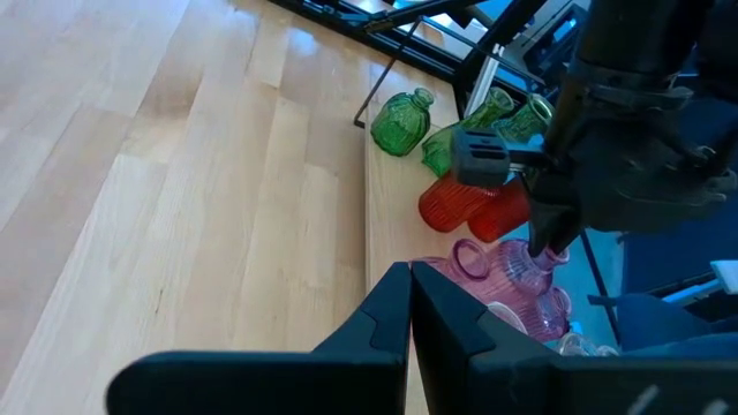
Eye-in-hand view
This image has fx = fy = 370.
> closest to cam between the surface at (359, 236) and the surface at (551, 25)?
The surface at (359, 236).
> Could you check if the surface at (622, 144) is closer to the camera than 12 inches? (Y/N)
Y.
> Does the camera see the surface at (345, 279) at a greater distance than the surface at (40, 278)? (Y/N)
Y.
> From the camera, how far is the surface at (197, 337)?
12.7 inches.
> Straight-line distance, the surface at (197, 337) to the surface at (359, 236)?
8.1 inches.
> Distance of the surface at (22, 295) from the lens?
11.1 inches.
